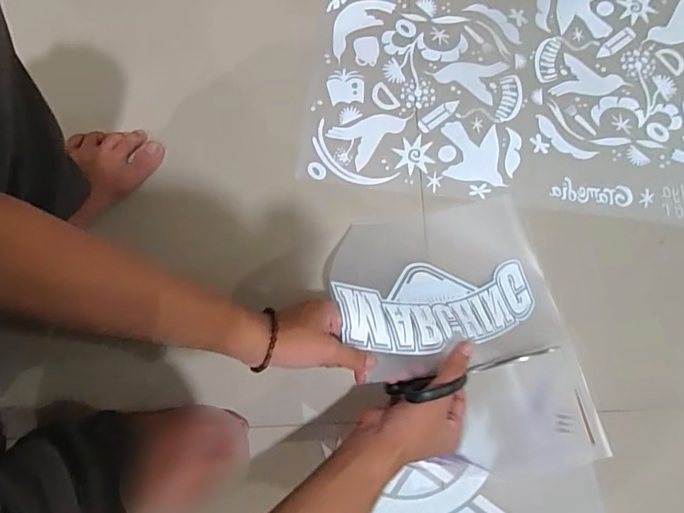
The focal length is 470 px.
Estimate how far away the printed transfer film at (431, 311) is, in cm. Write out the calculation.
Edges: (409, 218), (505, 471)
Real span ≈ 30.5 cm
Span in pixels = √((505 - 409)² + (471 - 218)²) = 271 px
Depth = focal length · real span / span in pixels = 470 · 30.5 / 271 = 52.9 cm
